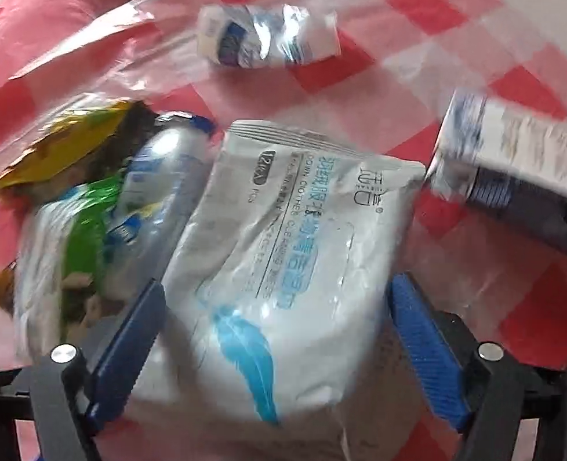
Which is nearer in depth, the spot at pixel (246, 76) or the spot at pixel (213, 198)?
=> the spot at pixel (213, 198)
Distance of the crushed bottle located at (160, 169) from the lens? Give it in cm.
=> 14.6 centimeters
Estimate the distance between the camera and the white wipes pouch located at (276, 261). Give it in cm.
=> 12.9 centimeters
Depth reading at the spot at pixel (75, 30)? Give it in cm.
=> 40.2 centimeters
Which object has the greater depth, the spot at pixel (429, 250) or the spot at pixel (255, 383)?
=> the spot at pixel (429, 250)
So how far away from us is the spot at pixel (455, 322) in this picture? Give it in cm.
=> 8.8 centimeters
